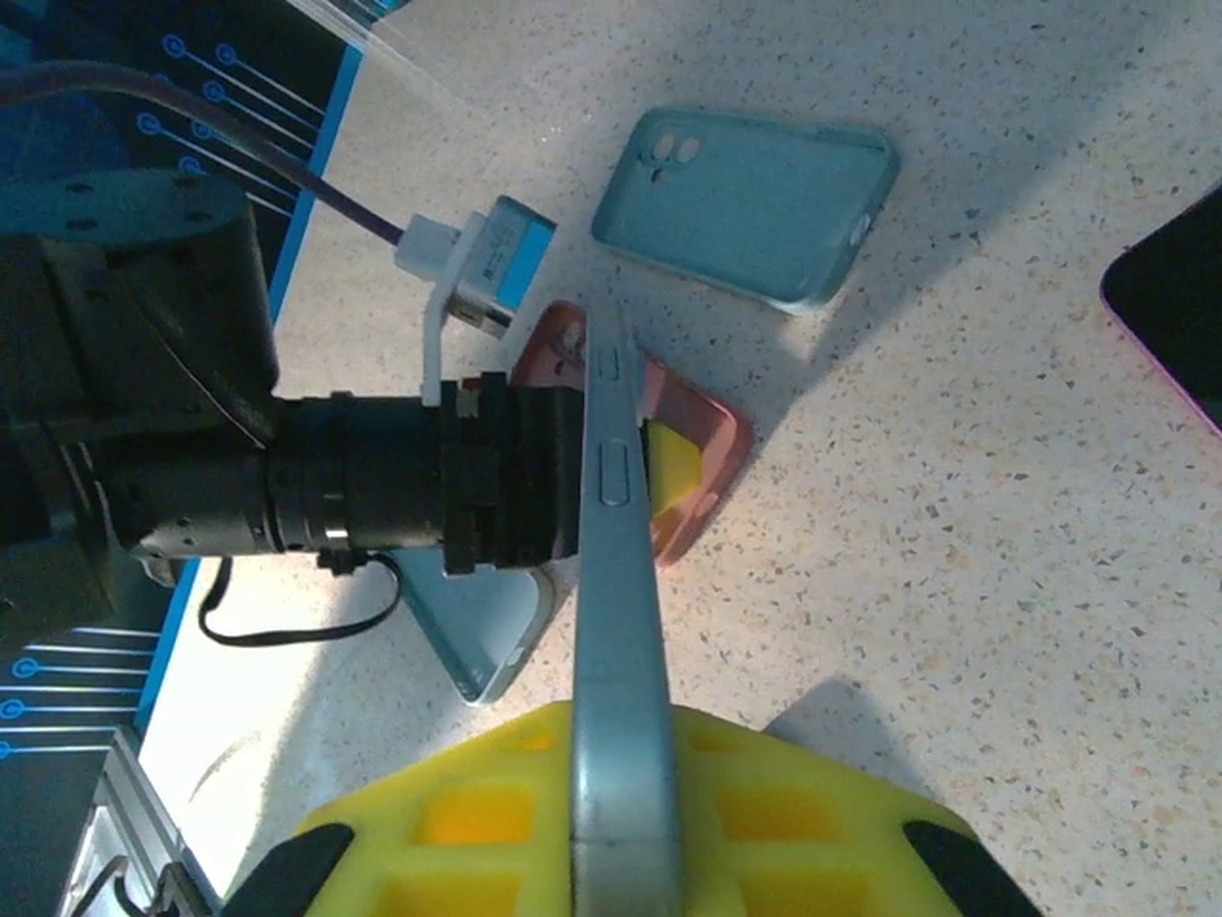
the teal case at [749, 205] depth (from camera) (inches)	12.8
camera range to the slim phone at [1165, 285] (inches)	8.1
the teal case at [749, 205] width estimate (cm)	7.6
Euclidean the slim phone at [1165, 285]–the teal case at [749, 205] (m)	0.165
